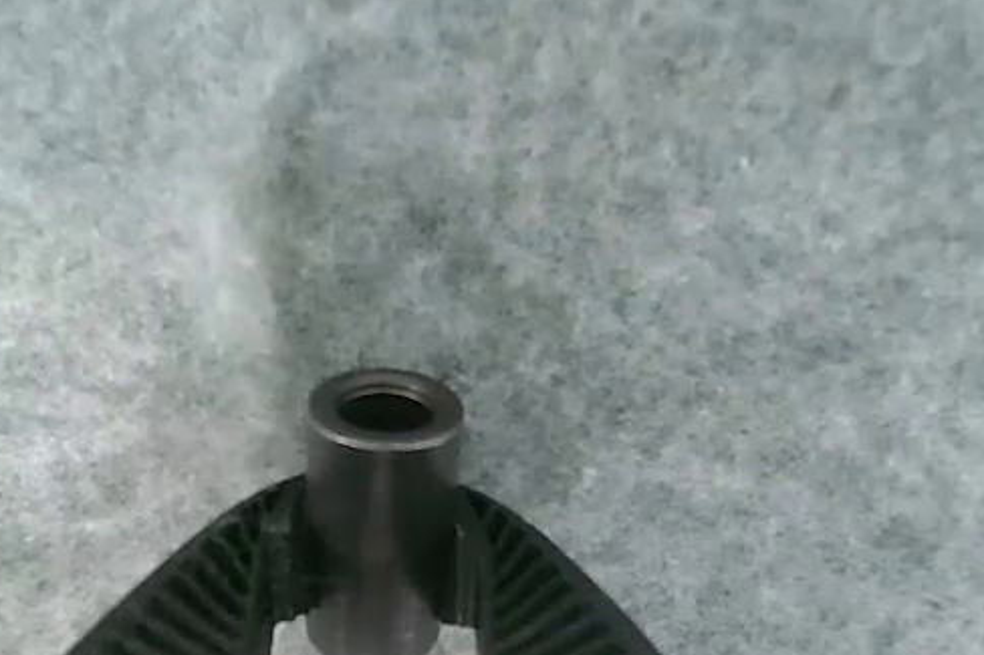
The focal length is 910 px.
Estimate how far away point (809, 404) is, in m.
0.127
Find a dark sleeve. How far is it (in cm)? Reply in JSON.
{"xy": [382, 484], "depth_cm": 10.6}
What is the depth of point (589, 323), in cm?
12.5
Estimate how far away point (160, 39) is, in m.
0.116
